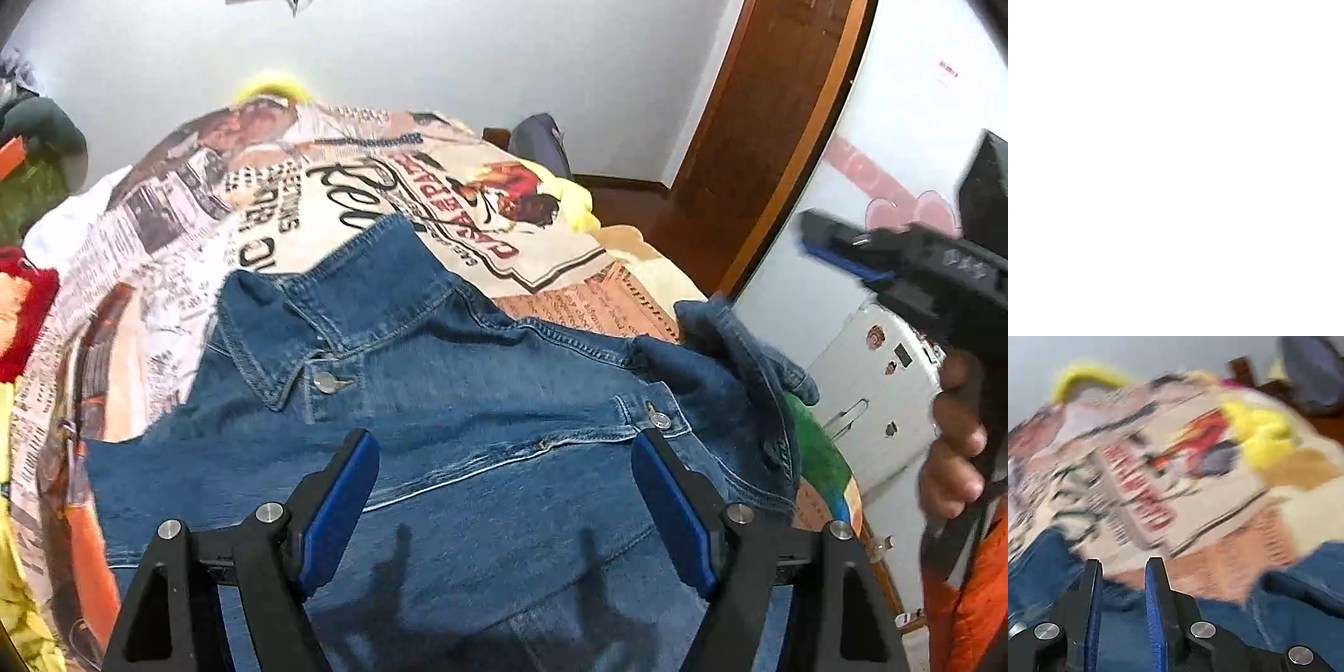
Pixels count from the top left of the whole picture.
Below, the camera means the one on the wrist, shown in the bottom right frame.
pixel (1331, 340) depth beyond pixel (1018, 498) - 74.5 cm
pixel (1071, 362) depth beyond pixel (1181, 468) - 89.9 cm
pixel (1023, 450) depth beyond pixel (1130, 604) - 43.9 cm
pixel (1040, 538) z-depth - 37.3 cm
